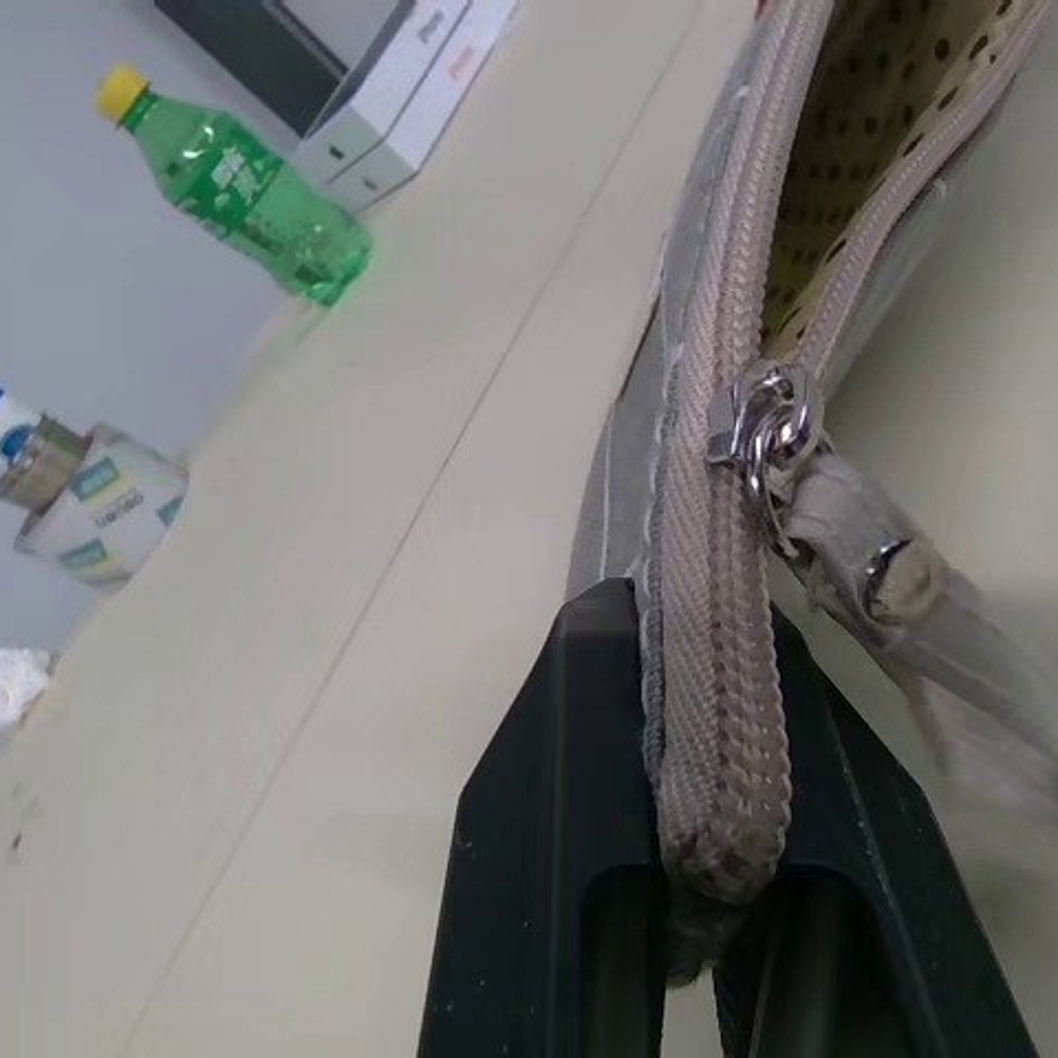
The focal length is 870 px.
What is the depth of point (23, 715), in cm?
52.6
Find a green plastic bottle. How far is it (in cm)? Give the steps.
Pixel: (217, 175)
Edge pixels: (198, 221), (258, 141)
Size in pixels = sqrt((258 - 198)^2 + (221 - 141)^2) = 100 px
Actual size ≈ 5.5 cm
Distance from the camera = focal length * actual size / size in pixels = 870 * 5.5 / 100 = 47.9 cm
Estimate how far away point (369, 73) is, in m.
0.53
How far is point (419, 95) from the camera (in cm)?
54.4
